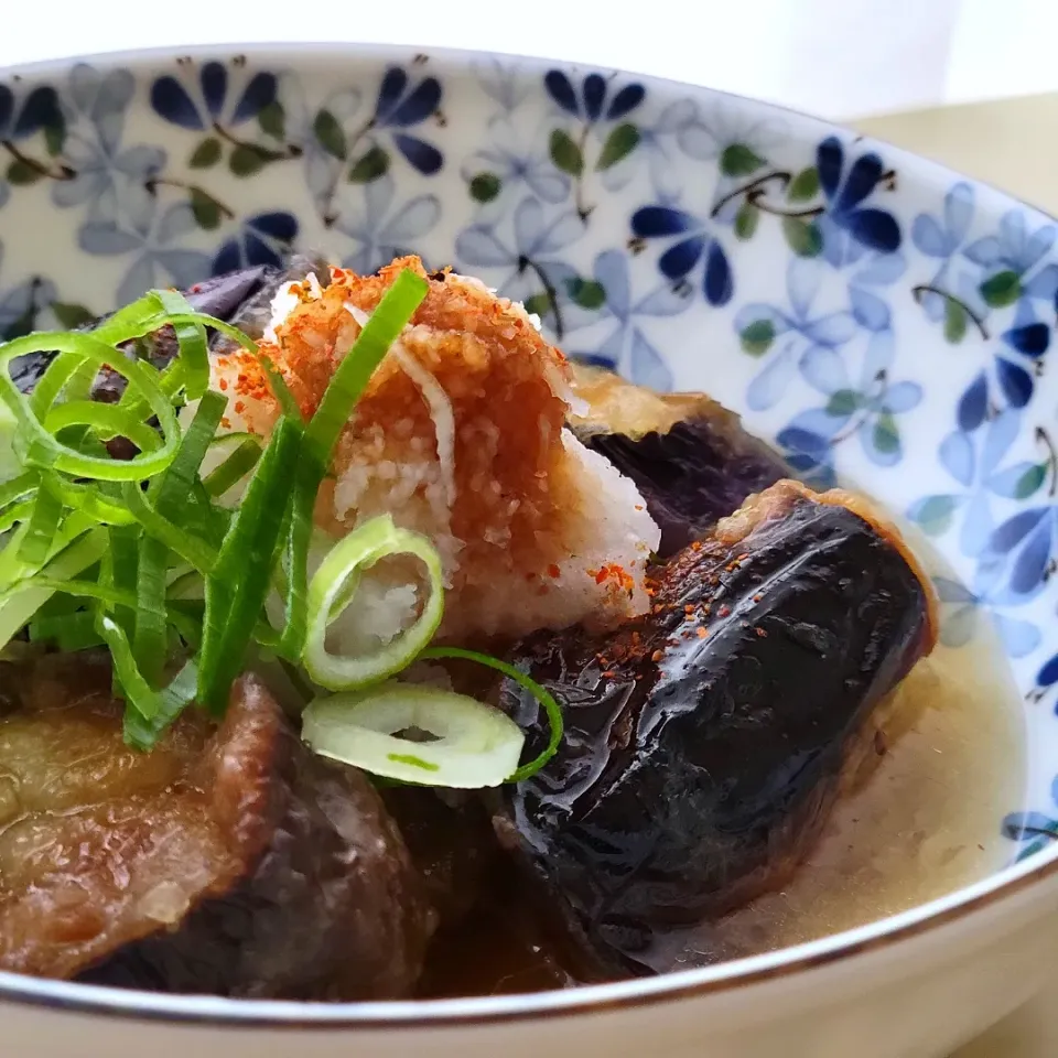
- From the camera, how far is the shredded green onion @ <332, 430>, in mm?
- It's about 176 mm away.
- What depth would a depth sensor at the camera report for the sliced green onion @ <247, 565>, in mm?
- That's 169 mm.
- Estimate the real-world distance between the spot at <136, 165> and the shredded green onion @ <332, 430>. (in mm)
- approx 93 mm
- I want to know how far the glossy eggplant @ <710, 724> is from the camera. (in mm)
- I'd estimate 174 mm.
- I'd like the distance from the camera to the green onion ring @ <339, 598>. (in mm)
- 171 mm.
